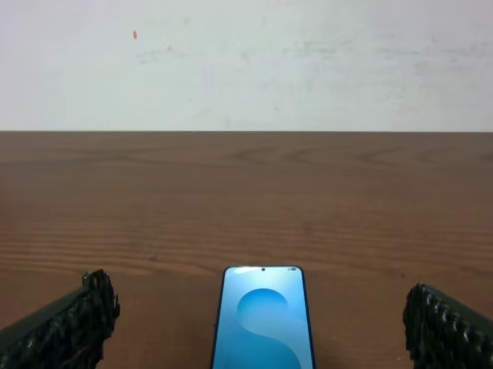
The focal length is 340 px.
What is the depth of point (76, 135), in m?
0.613
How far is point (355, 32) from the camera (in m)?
0.534
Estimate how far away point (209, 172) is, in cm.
49.6
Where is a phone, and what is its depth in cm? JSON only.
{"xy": [263, 336], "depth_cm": 26.0}
